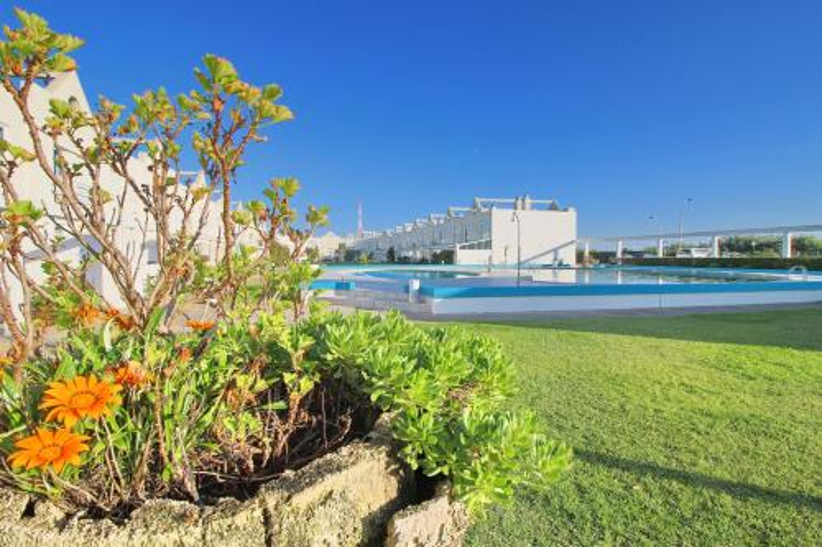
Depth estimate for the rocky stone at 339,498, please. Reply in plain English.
About 65.5 cm from the camera.
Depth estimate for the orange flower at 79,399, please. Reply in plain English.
About 61.5 cm from the camera.
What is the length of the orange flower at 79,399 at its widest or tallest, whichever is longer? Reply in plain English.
around 9.4 cm
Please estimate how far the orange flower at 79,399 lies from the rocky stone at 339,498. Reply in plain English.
They're about 31.3 cm apart.
